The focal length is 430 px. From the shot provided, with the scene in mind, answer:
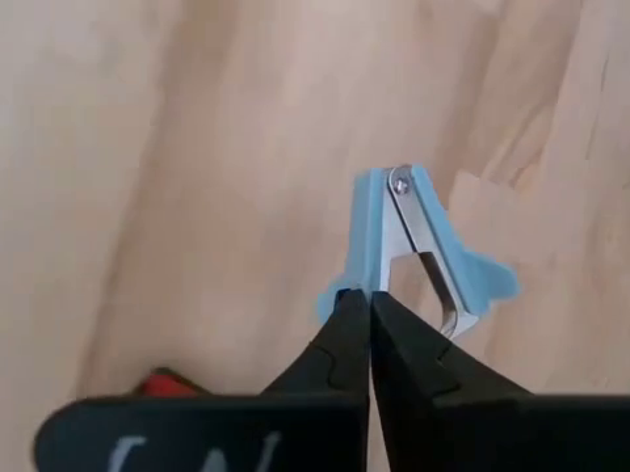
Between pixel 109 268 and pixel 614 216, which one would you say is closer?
pixel 109 268

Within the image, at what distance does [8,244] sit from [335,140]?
0.135 meters

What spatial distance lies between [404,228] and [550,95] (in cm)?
15.4

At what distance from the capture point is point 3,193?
0.159m

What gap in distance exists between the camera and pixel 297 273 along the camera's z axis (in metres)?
0.191

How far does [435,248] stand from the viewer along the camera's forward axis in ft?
0.412

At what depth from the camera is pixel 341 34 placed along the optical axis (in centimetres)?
18.8

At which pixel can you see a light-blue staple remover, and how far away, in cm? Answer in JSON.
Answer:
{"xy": [414, 243], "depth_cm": 12.5}

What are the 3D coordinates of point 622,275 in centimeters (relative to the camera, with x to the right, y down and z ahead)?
(18.3, 2.4, 24.3)

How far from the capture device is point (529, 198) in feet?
0.727

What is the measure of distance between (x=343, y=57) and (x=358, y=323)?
0.143 metres

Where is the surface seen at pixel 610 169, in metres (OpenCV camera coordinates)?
(0.169, -0.038, 0.235)

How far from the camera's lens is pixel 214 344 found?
7.23 inches

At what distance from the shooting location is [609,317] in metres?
0.243

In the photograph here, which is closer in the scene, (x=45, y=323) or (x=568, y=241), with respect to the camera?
(x=45, y=323)

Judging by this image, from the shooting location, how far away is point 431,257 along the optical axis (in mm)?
126

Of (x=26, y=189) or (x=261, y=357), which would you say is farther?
(x=261, y=357)

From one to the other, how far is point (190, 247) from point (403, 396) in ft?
0.419
